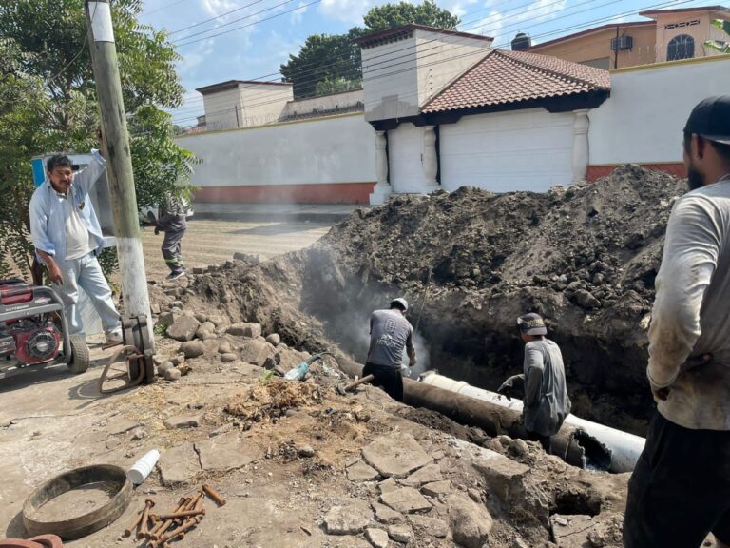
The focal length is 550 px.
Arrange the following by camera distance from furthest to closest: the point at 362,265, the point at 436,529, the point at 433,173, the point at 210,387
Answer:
the point at 433,173 → the point at 362,265 → the point at 210,387 → the point at 436,529

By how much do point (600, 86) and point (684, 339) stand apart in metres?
16.6

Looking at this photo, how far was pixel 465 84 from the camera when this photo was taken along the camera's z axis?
20.8m

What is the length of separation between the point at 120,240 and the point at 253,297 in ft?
14.3

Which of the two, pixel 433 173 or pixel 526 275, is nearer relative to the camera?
pixel 526 275

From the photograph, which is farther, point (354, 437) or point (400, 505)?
point (354, 437)

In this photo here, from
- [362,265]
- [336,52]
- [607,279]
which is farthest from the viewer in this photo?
[336,52]

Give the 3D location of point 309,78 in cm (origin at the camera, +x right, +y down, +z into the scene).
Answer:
(-498, -1750, 4897)

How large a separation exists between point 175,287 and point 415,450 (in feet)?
20.8

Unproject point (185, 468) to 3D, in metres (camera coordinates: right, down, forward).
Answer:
(-1.18, 1.28, 3.61)

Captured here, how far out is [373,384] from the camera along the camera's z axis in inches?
267

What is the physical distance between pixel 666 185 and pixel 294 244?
9.41 metres

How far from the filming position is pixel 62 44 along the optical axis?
26.8 feet

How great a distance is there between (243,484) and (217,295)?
5.93m

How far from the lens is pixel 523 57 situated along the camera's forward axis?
71.1 ft

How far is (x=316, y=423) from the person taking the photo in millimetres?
4078

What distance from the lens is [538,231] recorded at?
9633mm

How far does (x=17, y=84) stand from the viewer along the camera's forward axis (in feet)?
23.5

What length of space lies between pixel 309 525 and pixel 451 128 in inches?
740

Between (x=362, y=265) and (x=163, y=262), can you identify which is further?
(x=163, y=262)

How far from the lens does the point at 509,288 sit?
8.50 metres

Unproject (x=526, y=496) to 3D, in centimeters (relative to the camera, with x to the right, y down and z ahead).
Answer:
(101, 139, 342)

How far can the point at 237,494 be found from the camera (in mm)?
3309
